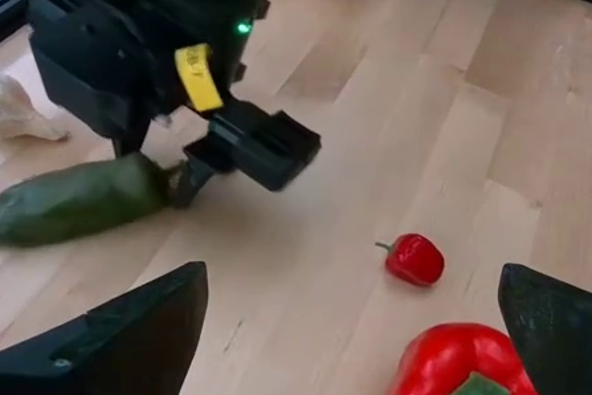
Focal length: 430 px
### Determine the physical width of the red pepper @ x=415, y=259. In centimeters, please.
I'd estimate 3.6 centimeters.

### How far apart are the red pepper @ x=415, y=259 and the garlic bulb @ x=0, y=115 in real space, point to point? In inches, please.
Around 11.9 inches.

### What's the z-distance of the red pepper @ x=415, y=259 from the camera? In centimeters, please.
27.6 centimeters from the camera.

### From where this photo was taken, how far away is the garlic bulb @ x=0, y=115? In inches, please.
That's 11.7 inches.

